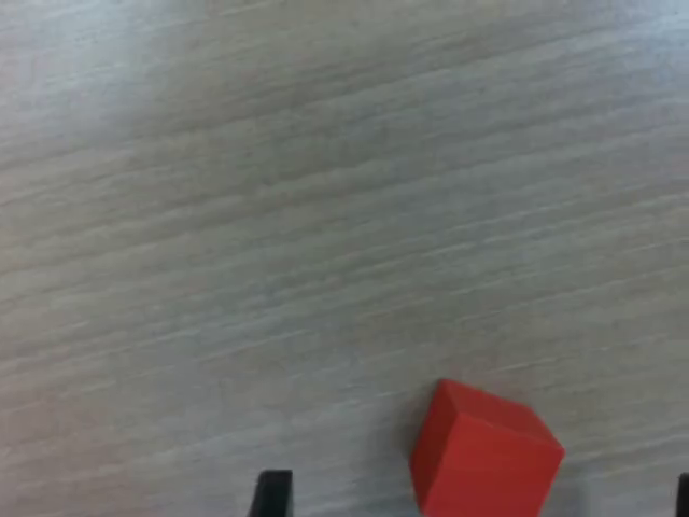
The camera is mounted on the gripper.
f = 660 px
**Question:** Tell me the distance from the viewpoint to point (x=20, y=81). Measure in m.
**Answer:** 0.16m

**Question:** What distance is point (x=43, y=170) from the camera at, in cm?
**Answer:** 16cm

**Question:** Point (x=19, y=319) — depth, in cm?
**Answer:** 17cm

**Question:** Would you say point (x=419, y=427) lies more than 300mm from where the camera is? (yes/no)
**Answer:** No

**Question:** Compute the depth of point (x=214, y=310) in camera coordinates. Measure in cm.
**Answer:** 17cm

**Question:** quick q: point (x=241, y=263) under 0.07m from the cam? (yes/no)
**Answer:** No

